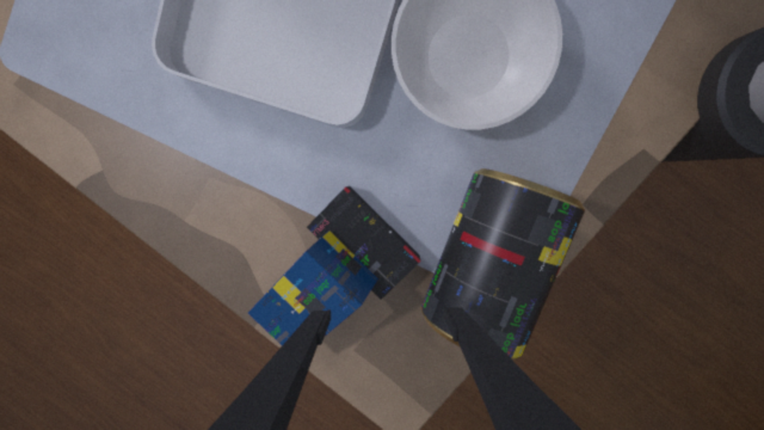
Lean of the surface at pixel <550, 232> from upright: 72°
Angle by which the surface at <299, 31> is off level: 0°
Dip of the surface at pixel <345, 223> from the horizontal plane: 0°
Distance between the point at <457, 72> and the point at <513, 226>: 0.128 m
